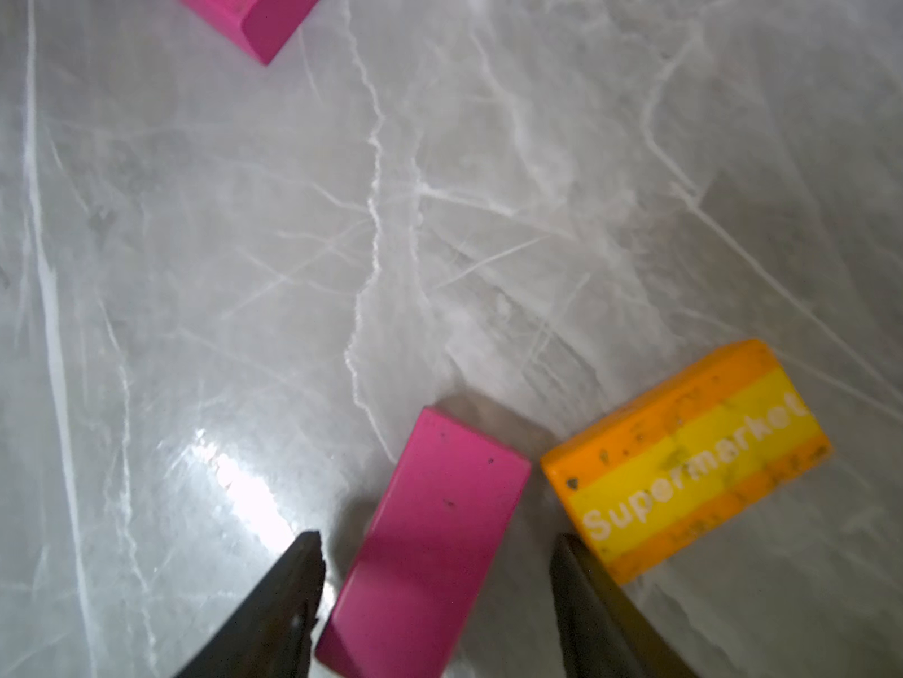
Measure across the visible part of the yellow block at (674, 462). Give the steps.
Real span ~ 5.8 cm
Opposite edges: (576, 524), (795, 388)
Apparent span = sqrt((795 - 576)**2 + (524 - 388)**2) = 258 px
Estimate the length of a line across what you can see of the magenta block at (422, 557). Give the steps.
Real span ~ 2.8 cm
Opposite edges: (367, 533), (481, 584)
Apparent span = sqrt((481 - 367)**2 + (584 - 533)**2) = 125 px
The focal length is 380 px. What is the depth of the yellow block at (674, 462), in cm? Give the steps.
Depth = focal length * real span / apparent span = 380 * 5.8 / 258 = 8.5 cm
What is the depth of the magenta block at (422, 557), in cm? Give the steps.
Depth = focal length * real span / apparent span = 380 * 2.8 / 125 = 8.5 cm
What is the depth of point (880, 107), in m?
0.105
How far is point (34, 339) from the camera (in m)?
0.117
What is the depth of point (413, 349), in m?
0.108
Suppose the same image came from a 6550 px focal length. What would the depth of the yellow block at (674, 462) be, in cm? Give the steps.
Depth = focal length * real span / apparent span = 6550 * 5.8 / 258 = 147.2 cm
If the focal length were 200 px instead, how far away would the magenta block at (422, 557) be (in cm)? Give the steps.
Depth = focal length * real span / apparent span = 200 * 2.8 / 125 = 4.5 cm
